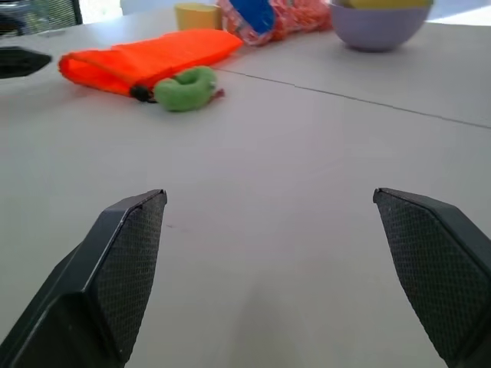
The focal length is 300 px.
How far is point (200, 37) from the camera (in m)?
0.404
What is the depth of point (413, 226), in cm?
8.0
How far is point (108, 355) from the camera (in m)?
0.063
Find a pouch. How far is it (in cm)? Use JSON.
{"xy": [146, 57], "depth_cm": 34.0}
